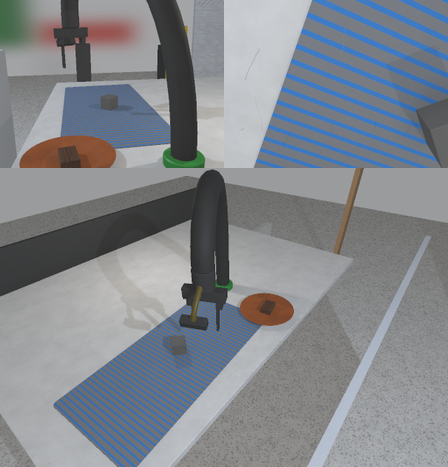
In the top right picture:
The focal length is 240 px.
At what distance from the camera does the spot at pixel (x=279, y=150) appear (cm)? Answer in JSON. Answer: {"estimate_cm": 26.8}
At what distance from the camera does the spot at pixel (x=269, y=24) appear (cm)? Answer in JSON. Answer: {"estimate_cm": 22.7}
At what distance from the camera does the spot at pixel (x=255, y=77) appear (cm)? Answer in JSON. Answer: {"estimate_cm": 24.4}
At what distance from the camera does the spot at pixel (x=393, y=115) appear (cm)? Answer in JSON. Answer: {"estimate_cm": 25.1}
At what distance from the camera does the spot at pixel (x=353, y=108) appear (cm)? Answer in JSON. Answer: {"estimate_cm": 25.0}
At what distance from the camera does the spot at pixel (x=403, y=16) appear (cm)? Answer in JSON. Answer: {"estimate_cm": 22.0}
